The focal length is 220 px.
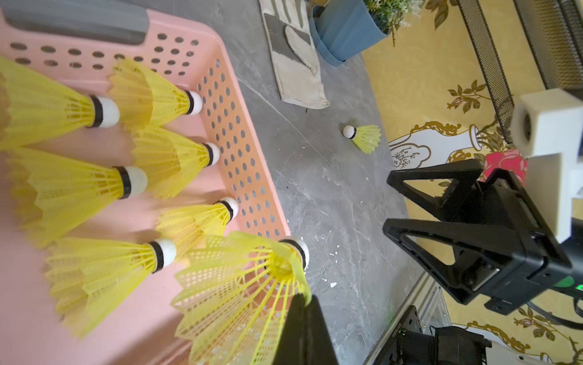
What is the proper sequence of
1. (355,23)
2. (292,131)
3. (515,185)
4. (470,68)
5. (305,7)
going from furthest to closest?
(470,68), (305,7), (355,23), (292,131), (515,185)

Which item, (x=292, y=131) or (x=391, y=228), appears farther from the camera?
(x=292, y=131)

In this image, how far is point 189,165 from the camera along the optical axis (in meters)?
0.215

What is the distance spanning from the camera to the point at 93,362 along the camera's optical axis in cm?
18.3

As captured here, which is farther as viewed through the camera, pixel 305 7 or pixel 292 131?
pixel 305 7

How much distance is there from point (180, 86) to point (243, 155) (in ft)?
0.388

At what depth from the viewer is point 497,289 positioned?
0.476ft

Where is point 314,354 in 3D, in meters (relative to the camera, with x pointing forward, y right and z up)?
(0.064, 0.007, -0.045)

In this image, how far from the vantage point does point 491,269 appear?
0.142 m

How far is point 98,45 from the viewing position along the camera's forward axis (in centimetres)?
19.0

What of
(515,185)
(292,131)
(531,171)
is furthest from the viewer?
(292,131)

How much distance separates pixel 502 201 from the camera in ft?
0.516

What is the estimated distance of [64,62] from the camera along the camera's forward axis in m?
0.192

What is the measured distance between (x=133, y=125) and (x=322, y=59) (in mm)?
430

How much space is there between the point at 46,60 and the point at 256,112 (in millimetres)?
215

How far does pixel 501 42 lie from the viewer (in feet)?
1.639

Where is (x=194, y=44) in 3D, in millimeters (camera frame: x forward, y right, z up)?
(226, -97, 129)

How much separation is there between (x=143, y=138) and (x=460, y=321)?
2.896ft

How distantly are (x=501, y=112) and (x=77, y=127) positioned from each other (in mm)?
757

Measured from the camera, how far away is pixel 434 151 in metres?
0.635

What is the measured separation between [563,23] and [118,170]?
758mm

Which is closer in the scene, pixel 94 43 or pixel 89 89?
pixel 94 43

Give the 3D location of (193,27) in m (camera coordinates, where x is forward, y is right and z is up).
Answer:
(0.212, -0.092, 0.135)
